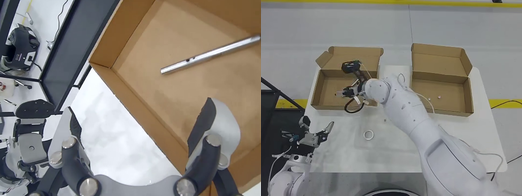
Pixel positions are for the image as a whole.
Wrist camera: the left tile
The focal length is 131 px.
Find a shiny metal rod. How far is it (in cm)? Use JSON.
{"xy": [210, 54], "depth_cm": 20.4}
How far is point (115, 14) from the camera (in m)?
0.23
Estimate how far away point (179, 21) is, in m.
0.24
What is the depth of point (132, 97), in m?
0.27
